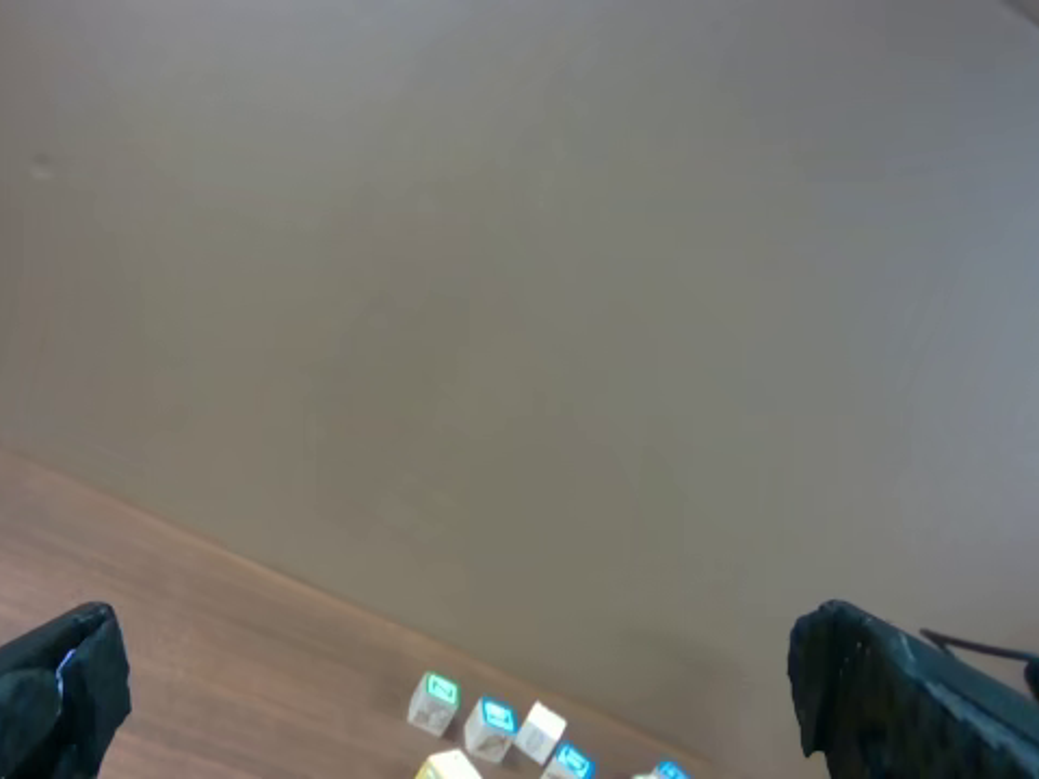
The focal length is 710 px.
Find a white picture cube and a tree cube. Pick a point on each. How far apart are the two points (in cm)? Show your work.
White picture cube: pixel (433, 706), depth ≈ 54.0 cm
Tree cube: pixel (492, 725), depth ≈ 54.1 cm
Difference across the image ≈ 4.8 cm
Depth difference = 54.1 - 54.0 = 0.1 cm
Total distance = √(difference across the image² + depth difference²) = √(4.8² + 0.1²) = 4.8 cm
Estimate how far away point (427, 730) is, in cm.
54.4
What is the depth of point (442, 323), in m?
0.618
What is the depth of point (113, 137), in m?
0.572
